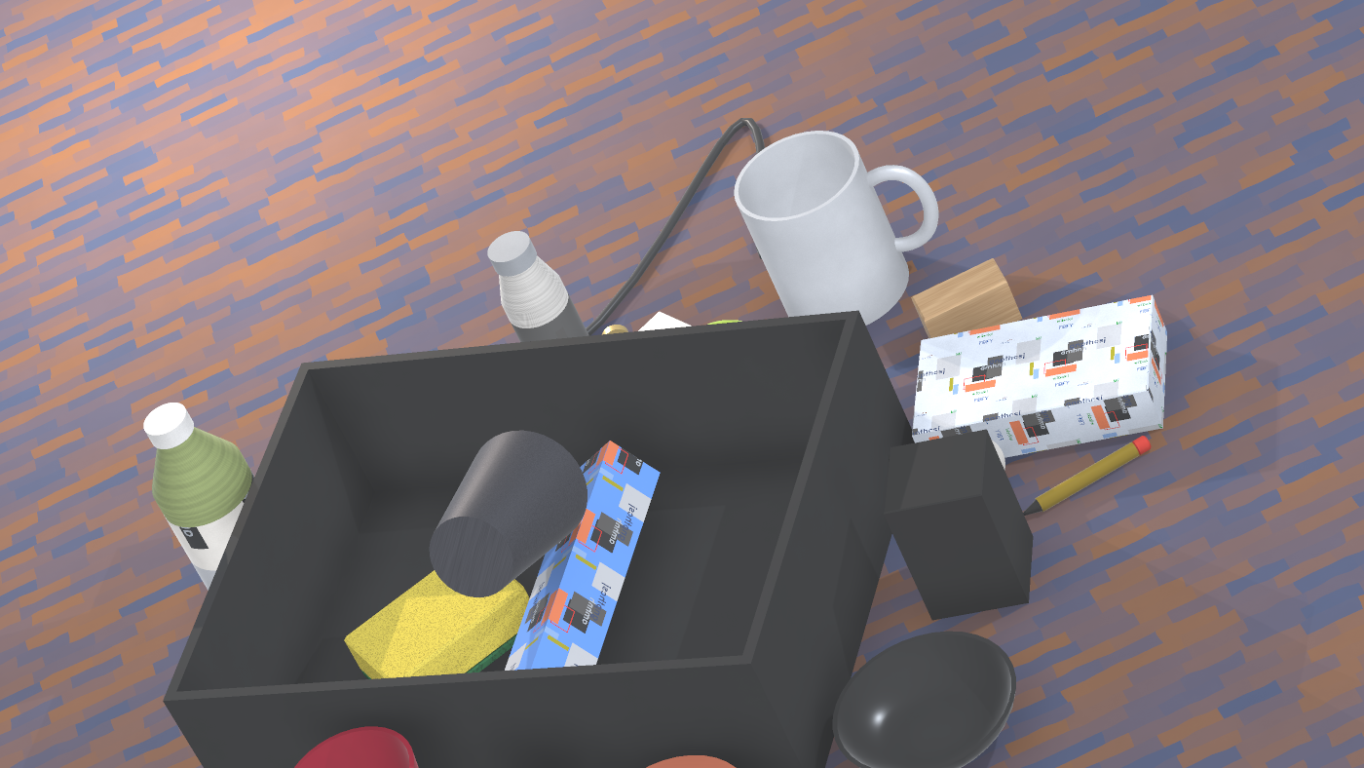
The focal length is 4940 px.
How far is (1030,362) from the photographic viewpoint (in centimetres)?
315.0

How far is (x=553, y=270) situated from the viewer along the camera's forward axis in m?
3.452

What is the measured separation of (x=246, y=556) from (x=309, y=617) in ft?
0.294

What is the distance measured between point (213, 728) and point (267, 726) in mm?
38

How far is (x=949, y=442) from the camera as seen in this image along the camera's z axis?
302.5 centimetres

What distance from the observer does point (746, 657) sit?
2916mm

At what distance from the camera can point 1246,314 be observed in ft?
10.384

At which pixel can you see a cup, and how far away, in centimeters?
(508,513), 306.1 centimeters

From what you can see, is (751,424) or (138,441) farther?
(138,441)

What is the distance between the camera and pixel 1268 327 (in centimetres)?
314.8

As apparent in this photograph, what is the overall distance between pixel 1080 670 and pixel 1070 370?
0.233 metres

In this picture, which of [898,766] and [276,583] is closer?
[898,766]

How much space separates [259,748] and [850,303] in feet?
1.662

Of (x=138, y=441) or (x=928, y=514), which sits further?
(x=138, y=441)

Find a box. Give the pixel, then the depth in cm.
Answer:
(959, 524), 300.1 cm

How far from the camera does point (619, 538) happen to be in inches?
124.39

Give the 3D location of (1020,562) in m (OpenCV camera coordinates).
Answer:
(0.209, 0.110, 3.040)

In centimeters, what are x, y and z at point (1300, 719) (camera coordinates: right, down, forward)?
(36.2, 19.7, 289.1)

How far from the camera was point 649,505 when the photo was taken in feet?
10.596
